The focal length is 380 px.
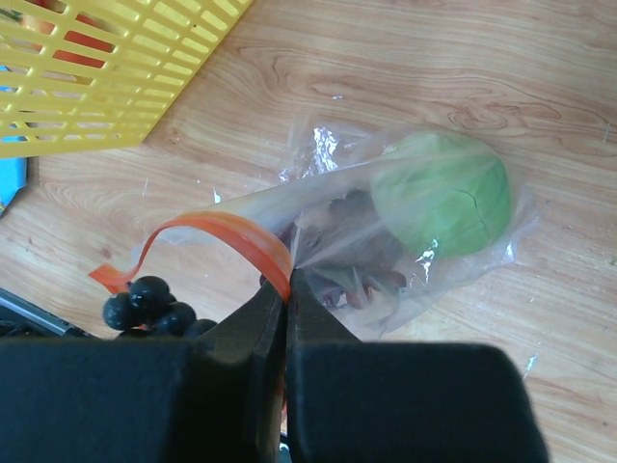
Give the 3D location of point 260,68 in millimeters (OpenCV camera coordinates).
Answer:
(-43, -154, 359)

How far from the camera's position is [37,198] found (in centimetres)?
47.8

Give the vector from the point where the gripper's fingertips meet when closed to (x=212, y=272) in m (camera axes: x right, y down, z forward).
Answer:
(-0.095, 0.027, 0.258)

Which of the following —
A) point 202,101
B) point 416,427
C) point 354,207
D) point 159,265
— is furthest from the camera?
point 159,265

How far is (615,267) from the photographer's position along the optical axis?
0.946 feet

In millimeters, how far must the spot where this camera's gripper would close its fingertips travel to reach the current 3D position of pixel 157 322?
70

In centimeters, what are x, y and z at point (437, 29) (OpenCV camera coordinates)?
(10.8, -16.4, 30.6)

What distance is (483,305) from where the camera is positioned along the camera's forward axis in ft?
1.060

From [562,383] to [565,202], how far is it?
5.99 inches

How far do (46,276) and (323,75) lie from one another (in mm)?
438

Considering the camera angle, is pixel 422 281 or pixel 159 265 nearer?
pixel 422 281

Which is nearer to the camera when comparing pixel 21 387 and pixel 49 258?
pixel 21 387

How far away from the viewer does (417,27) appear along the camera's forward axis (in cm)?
31.0

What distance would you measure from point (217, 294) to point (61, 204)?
0.241 metres

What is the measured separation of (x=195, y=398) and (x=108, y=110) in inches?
13.56

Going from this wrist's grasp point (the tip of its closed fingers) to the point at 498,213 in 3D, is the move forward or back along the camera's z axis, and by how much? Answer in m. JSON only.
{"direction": "forward", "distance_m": 0.135}

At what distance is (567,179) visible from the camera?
0.291 meters

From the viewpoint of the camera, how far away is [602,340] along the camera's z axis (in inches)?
11.73

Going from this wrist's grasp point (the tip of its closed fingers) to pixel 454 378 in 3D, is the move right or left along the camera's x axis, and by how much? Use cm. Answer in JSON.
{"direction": "right", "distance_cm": 1.9}

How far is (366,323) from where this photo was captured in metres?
0.358

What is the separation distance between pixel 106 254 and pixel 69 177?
106 millimetres

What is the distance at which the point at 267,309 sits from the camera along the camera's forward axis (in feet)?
0.325

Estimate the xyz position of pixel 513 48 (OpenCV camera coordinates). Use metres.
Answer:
(0.163, -0.141, 0.291)

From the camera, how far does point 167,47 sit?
1.041 feet

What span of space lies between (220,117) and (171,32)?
0.090 meters

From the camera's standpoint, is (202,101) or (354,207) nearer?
(354,207)

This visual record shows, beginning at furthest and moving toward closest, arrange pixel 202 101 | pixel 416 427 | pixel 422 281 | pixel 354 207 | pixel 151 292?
pixel 202 101
pixel 422 281
pixel 354 207
pixel 151 292
pixel 416 427
